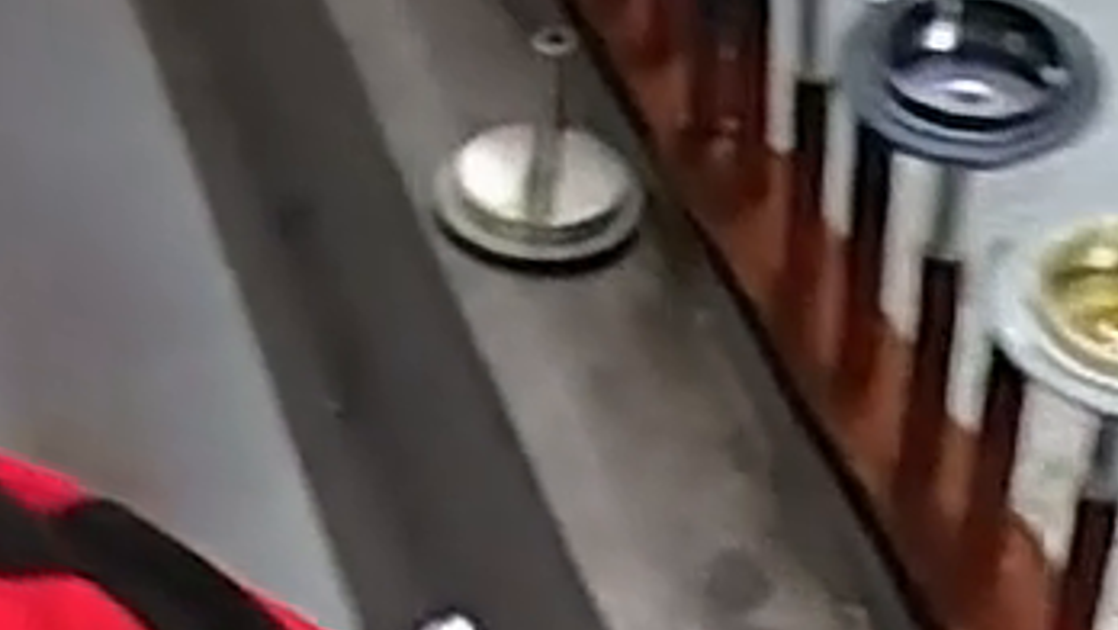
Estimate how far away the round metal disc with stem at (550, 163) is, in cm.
96.0
